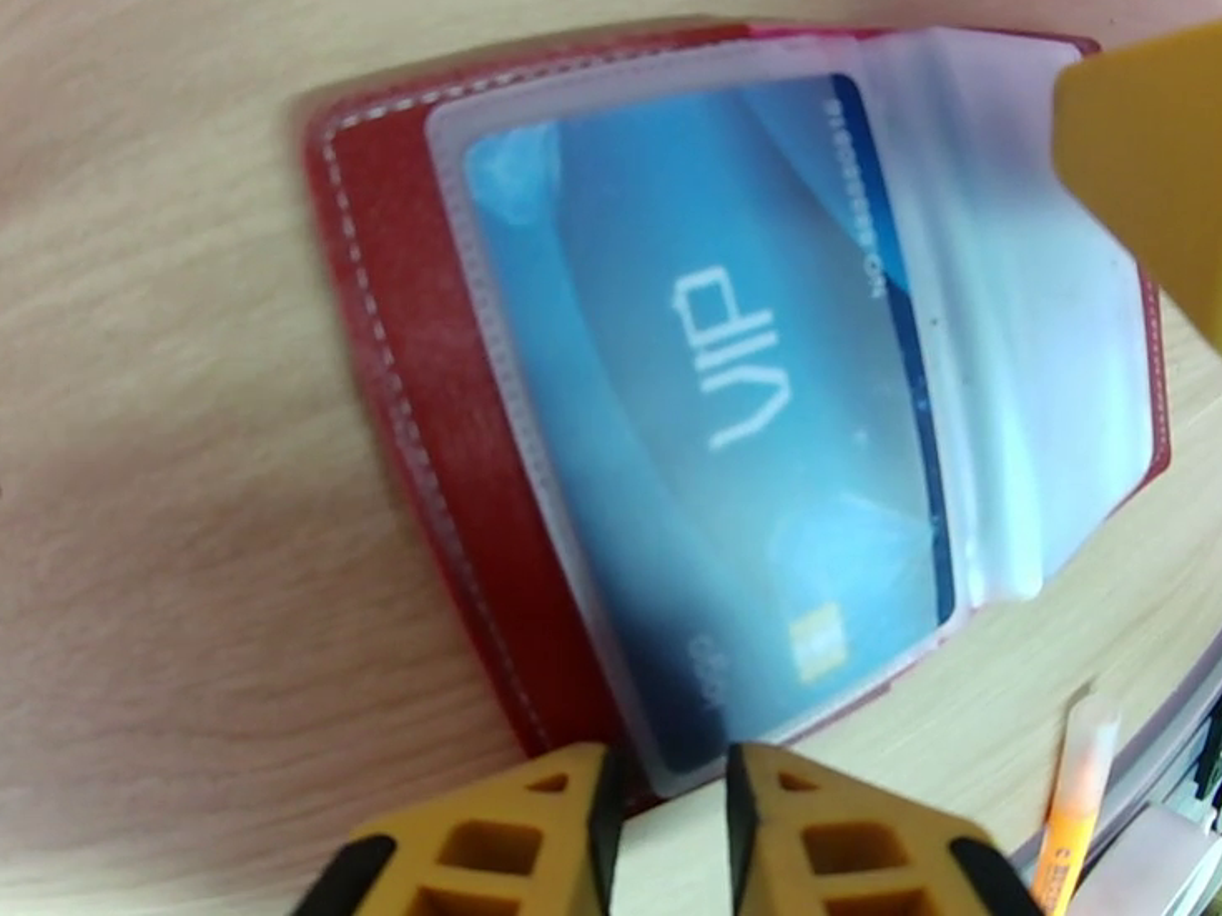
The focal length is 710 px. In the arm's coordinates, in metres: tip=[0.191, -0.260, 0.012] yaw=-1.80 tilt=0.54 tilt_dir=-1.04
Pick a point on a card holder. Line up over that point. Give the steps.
Card holder: pixel (730, 318)
Going straight down, the gripper lands at: (674, 762)
Error right in the image: about 0.005 m
Error up in the image: about 0.062 m
Image right, in the arm's axes = (cos(yaw), sin(yaw)) = (cos(-1.80), sin(-1.80)) = (-0.227, -0.974)
Image up, in the arm's axes = (-sin(yaw), cos(yaw)) = (0.974, -0.227)
Move = error right * image right + error up * image up = 0.005 * (-0.227, -0.974) + 0.062 * (0.974, -0.227) = (0.059, -0.019) m
Goal = tip + move = (0.191, -0.260) + (0.059, -0.019) = (0.250, -0.279) m
Distance to move = sqrt(0.059^2 + (-0.019)^2) = 0.062 m
Lined up already (within 0.02 m)? 0.062 >= 0.02, so no
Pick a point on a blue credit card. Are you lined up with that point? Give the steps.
Blue credit card: pixel (694, 261)
Going straight down, the gripper lands at: (674, 762)
Error right in the image: about 0.001 m
Error up in the image: about 0.068 m
Image right, in the arm's axes = (cos(yaw), sin(yaw)) = (cos(-1.80), sin(-1.80)) = (-0.227, -0.974)
Image up, in the arm's axes = (-sin(yaw), cos(yaw)) = (0.974, -0.227)
Move = error right * image right + error up * image up = 0.001 * (-0.227, -0.974) + 0.068 * (0.974, -0.227) = (0.066, -0.016) m
Goal = tip + move = (0.191, -0.260) + (0.066, -0.016) = (0.257, -0.276) m
Distance to move = sqrt(0.066^2 + (-0.016)^2) = 0.068 m
Lined up (within 0.02 m)? 0.068 >= 0.02, so no
